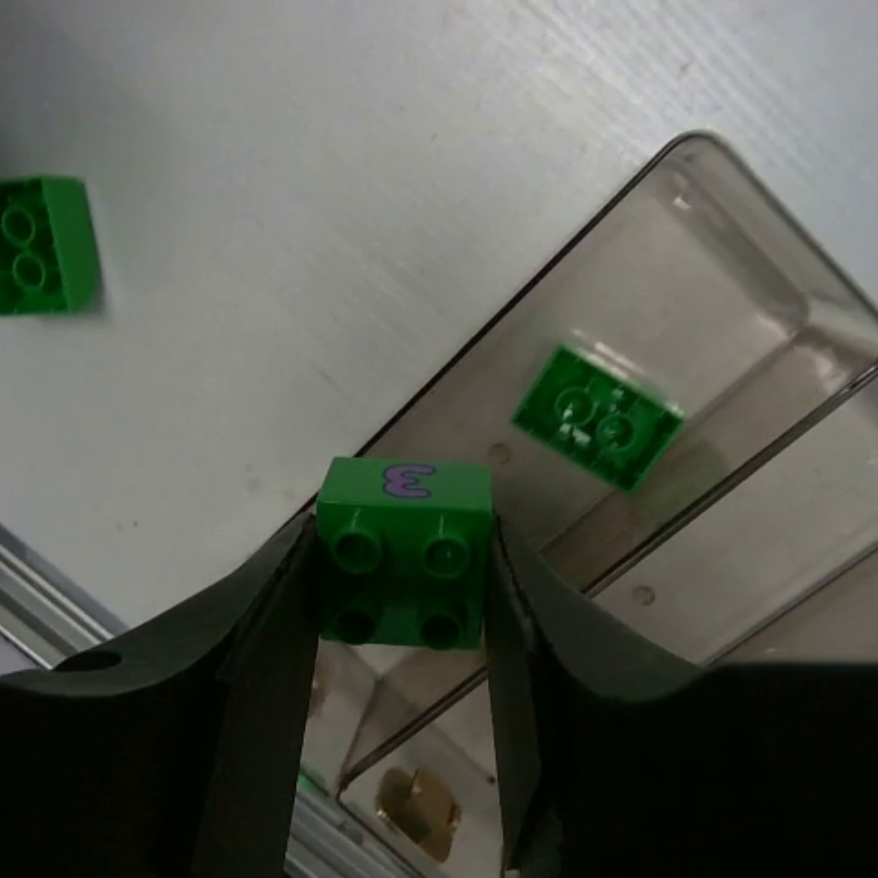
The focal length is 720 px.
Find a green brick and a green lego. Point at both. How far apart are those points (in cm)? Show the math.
Green brick: pixel (604, 421), depth ≈ 23.2 cm
Green lego: pixel (405, 525), depth ≈ 12.2 cm
Difference in the image plane ≈ 6.4 cm
Depth difference = 23.2 - 12.2 = 11.0 cm
Total distance = sqrt(difference in the image plane^2 + depth difference^2) = sqrt(6.4^2 + 11.0^2) = 12.7 cm
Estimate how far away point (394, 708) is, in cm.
29.8
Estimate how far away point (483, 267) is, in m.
0.249
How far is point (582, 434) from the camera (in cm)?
23.5
